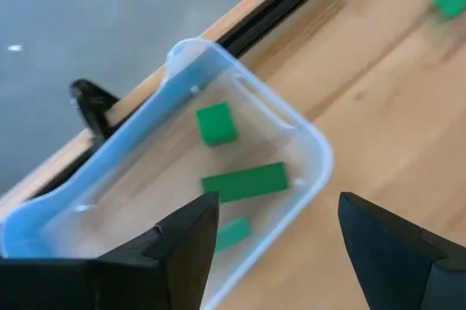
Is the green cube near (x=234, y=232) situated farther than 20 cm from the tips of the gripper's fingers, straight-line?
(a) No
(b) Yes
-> (a) No
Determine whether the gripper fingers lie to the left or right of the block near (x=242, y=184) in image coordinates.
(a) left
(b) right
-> (b) right
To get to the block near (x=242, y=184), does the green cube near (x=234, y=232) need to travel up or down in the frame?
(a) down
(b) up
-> (b) up
